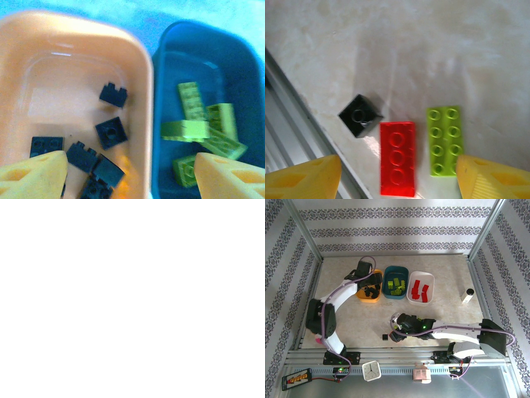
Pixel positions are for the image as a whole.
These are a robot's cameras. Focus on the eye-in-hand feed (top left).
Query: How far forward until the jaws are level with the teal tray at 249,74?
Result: about 0.170 meters
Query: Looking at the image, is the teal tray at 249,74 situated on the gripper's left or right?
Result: right
